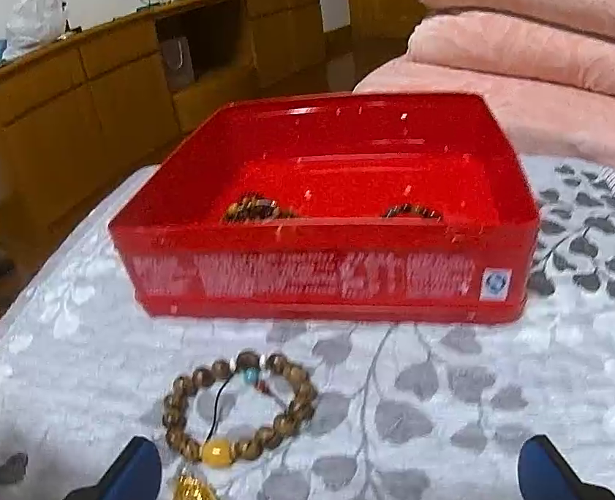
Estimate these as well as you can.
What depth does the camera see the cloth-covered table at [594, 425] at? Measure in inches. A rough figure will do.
Approximately 7 in.
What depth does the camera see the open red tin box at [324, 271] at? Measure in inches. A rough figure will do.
Approximately 9 in.
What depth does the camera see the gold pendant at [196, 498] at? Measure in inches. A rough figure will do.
Approximately 7 in.
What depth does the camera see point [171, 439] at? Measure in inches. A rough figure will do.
Approximately 8 in.
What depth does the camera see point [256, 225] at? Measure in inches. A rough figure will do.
Approximately 9 in.
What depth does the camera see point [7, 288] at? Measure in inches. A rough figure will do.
Approximately 52 in.
